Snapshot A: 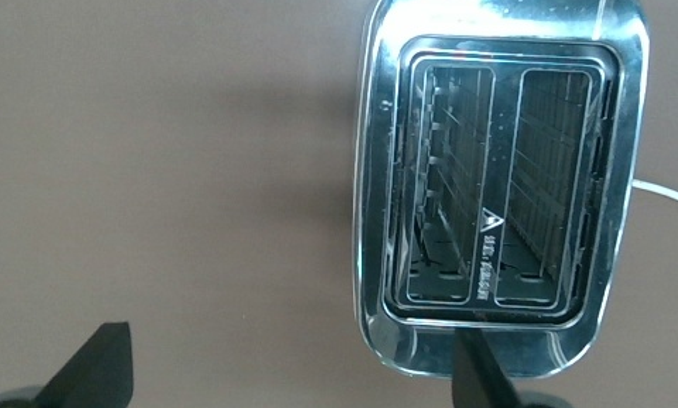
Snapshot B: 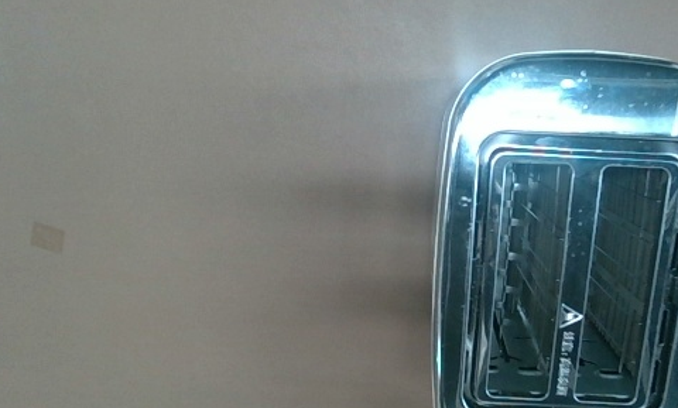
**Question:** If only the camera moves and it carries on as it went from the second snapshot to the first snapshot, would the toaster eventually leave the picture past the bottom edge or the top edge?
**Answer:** The top edge.

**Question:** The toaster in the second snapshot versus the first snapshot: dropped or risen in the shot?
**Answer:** Dropped.

